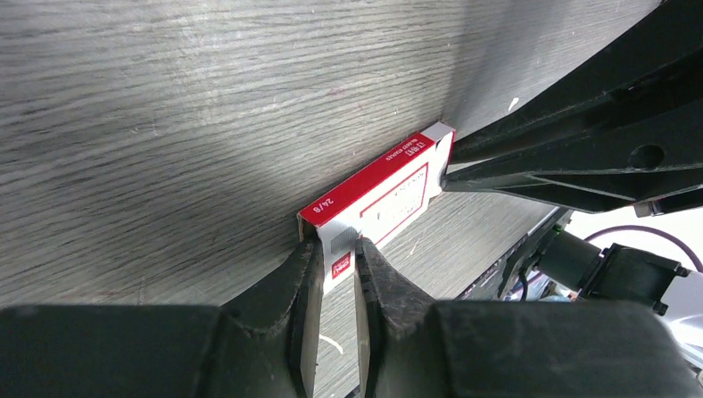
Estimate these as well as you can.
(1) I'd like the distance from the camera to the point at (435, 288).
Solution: Approximately 29.9 cm.
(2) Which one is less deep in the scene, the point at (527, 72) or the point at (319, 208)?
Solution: The point at (319, 208).
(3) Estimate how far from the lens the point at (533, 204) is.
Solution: Approximately 40.3 cm.
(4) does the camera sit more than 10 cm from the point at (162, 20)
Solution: No.
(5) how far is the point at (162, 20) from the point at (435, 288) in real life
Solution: Approximately 26.7 cm.
